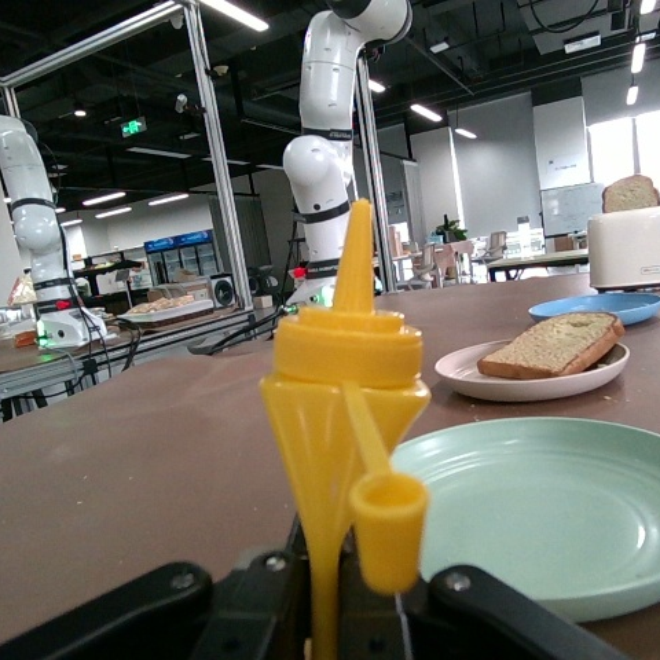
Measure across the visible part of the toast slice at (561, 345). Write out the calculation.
Physical size ≈ 15.4 cm
Edges: (479, 362), (623, 333)
Apparent size = √((623 - 479)² + (362 - 333)²) = 147 px
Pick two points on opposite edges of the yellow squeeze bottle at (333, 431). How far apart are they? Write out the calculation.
Physical size ≈ 3.5 cm
Edges: (278, 442), (417, 416)
Apparent size = √((417 - 278)² + (442 - 416)²) = 141 px
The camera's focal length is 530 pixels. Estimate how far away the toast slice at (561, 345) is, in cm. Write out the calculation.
Distance = focal length · physical size / apparent size = 530 · 15.4 / 147 = 55.5 cm
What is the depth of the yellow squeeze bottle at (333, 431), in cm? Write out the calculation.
Distance = focal length · physical size / apparent size = 530 · 3.5 / 141 = 13.2 cm
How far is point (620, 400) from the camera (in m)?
0.464
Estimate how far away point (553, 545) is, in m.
0.262
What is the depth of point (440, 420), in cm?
48.5
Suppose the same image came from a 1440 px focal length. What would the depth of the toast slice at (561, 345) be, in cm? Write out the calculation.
Distance = focal length · physical size / apparent size = 1440 · 15.4 / 147 = 150.9 cm
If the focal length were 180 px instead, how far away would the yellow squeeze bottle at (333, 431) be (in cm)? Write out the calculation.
Distance = focal length · physical size / apparent size = 180 · 3.5 / 141 = 4.5 cm
